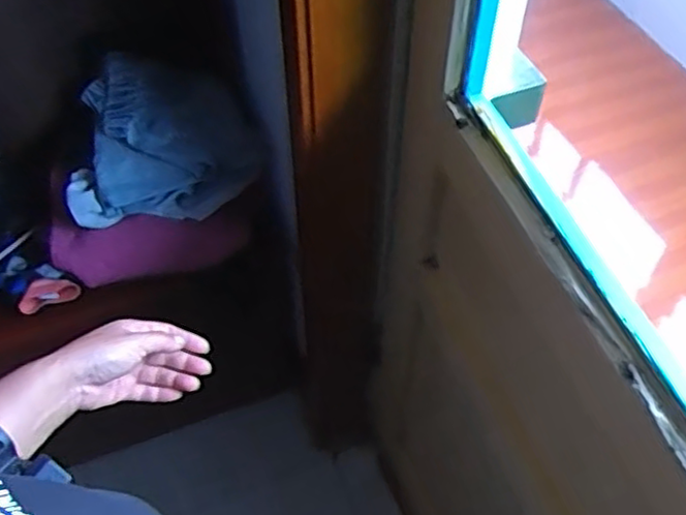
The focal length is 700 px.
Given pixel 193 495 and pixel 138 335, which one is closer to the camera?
pixel 138 335

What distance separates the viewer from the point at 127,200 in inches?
40.80

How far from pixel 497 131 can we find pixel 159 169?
572 millimetres

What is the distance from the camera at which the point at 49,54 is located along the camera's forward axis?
3.688 ft

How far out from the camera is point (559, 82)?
233.9cm

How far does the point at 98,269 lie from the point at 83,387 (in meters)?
0.553

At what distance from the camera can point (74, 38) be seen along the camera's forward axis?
1.113m

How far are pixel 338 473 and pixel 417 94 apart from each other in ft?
2.888

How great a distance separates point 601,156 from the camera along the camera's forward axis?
222.0cm

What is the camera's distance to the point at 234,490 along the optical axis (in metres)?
1.438

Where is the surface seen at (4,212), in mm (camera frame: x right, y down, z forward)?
(-573, -76, 1188)

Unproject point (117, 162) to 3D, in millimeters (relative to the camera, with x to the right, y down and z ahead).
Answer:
(-340, -142, 1057)

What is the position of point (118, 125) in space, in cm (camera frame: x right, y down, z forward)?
(-34.1, -20.0, 106.3)

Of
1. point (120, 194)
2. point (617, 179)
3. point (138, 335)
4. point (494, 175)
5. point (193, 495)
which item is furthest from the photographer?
point (617, 179)

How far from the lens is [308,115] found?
906 mm

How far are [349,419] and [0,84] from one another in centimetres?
91.8

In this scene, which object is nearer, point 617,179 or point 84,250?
point 84,250

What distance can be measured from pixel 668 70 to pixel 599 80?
20.8cm

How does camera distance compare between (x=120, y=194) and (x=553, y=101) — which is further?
(x=553, y=101)

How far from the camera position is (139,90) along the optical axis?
3.633 feet

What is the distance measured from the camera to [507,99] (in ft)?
3.121

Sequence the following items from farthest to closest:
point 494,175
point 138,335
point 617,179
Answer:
point 617,179 → point 494,175 → point 138,335

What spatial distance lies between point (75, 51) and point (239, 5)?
278 millimetres
